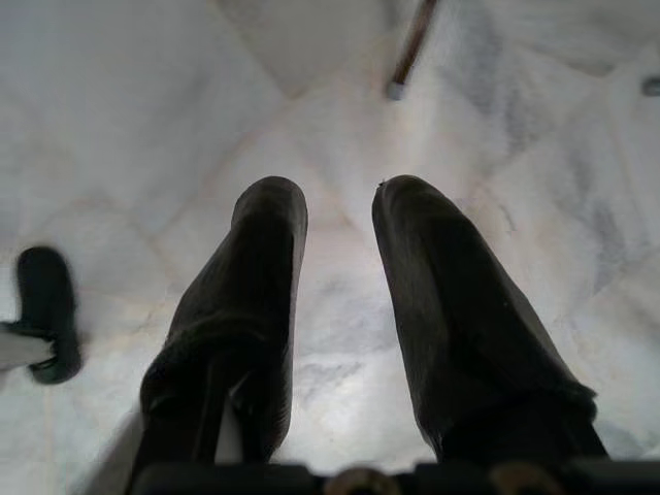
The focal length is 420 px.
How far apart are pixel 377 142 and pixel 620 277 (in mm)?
498

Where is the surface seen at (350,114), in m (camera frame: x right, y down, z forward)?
(0.036, -0.198, 0.636)

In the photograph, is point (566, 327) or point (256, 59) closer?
point (256, 59)

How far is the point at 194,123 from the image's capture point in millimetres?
601

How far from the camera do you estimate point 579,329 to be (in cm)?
72.5

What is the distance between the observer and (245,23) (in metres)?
0.61

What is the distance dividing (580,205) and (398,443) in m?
0.51

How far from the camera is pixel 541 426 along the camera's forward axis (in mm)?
69

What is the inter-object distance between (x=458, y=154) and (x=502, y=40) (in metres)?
0.20

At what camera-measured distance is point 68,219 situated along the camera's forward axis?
22.99 inches

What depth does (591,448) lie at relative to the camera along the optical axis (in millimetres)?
66

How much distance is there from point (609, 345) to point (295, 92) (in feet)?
2.30

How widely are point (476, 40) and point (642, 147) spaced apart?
14.16 inches

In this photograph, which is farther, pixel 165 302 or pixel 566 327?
pixel 566 327

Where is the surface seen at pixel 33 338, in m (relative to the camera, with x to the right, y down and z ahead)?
(-0.373, 0.121, 0.527)

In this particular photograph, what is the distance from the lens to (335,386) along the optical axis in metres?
0.67

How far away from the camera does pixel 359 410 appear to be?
67.5 centimetres

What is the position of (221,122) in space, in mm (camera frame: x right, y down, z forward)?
(-155, -178, 607)

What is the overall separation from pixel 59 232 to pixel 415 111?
55.4 centimetres

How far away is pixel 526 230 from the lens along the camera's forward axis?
0.69 metres
